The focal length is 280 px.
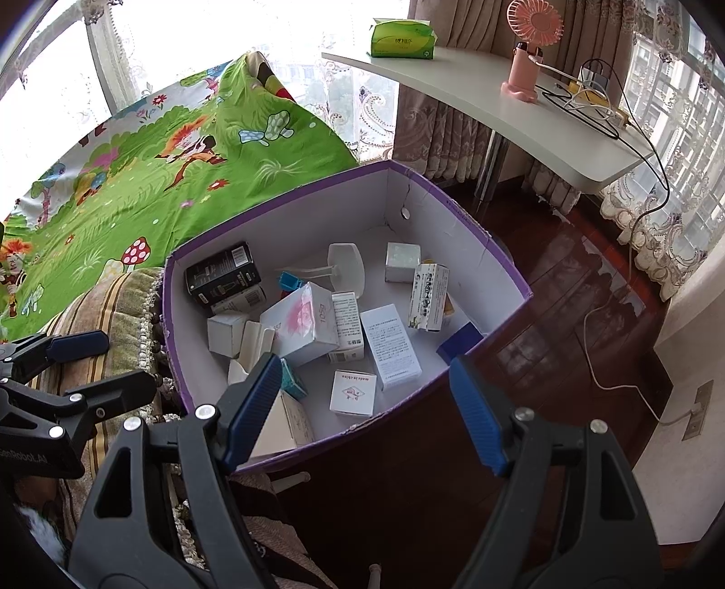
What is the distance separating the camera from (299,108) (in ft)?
1.156

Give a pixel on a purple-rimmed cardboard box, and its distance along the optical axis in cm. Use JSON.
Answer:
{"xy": [457, 212], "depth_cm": 28.2}

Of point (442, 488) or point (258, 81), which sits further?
point (442, 488)

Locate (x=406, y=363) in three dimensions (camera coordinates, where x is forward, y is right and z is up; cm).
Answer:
(26.8, 4.0, -8.1)

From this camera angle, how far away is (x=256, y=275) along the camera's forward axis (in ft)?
0.988

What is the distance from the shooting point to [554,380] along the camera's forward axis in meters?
0.791

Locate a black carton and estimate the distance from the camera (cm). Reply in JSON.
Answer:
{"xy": [222, 271], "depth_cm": 27.8}

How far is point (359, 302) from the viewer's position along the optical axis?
34.5 centimetres

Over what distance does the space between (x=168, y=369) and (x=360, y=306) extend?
230mm

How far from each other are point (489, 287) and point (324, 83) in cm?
76.5

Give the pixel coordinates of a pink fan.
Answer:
(529, 49)

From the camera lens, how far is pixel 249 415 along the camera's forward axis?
0.249 feet

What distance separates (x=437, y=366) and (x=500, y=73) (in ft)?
1.966

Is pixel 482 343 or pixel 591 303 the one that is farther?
pixel 591 303

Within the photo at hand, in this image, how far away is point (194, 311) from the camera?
276 mm

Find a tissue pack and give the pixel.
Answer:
(398,38)

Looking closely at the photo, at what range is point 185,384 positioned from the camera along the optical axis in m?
0.185

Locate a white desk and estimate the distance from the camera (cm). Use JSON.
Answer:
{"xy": [494, 93], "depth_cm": 31.2}

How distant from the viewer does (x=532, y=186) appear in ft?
3.846

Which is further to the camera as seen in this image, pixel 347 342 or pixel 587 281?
pixel 587 281

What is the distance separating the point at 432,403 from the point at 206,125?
3.148ft

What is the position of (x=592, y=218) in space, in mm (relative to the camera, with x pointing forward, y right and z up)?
(1094, 1203, 339)
